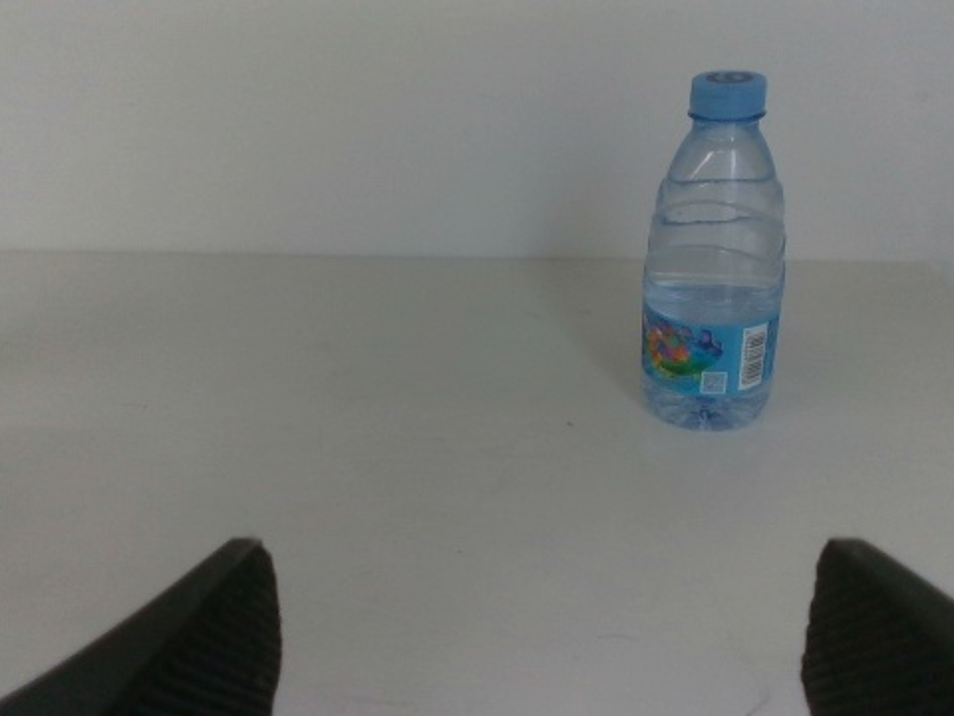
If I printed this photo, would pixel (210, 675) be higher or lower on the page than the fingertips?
lower
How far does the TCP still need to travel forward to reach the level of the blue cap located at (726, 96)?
29.0 centimeters
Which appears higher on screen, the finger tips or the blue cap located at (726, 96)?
the blue cap located at (726, 96)
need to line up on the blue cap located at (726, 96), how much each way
right: 8.7 centimeters; up: 4.2 centimeters
